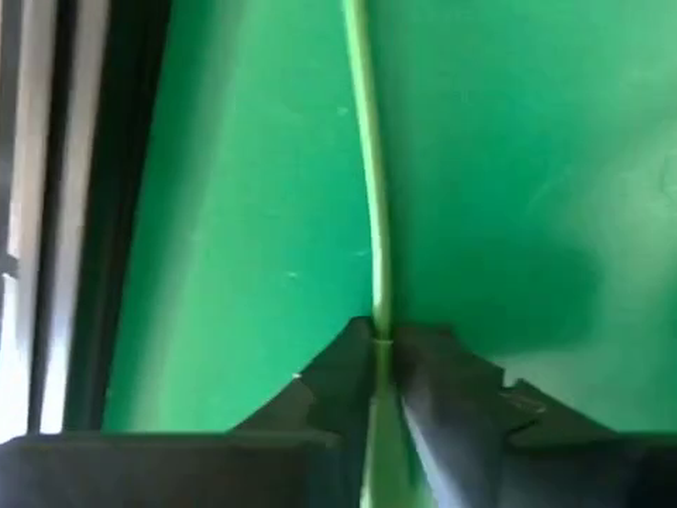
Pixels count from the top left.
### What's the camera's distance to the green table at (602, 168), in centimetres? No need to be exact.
About 8 centimetres

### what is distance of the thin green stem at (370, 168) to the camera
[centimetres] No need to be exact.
About 9 centimetres

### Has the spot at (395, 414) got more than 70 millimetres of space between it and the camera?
Yes

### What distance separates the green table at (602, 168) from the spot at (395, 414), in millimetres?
About 65 millimetres

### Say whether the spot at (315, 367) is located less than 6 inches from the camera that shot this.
Yes

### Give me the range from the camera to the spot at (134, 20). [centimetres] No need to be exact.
About 10 centimetres

